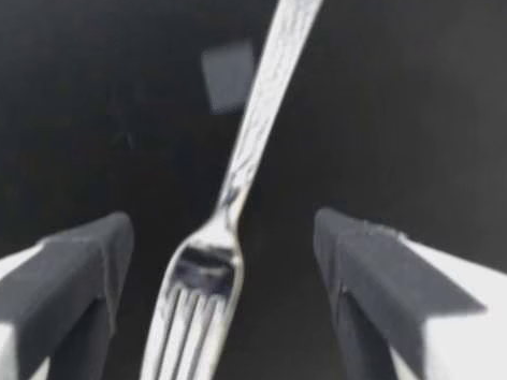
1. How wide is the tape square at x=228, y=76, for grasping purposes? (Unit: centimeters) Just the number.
1.8
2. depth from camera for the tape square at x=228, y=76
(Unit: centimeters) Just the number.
24.7
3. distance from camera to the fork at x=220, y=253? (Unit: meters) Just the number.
0.249
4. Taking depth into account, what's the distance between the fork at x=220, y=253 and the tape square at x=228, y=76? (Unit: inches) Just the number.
2.5
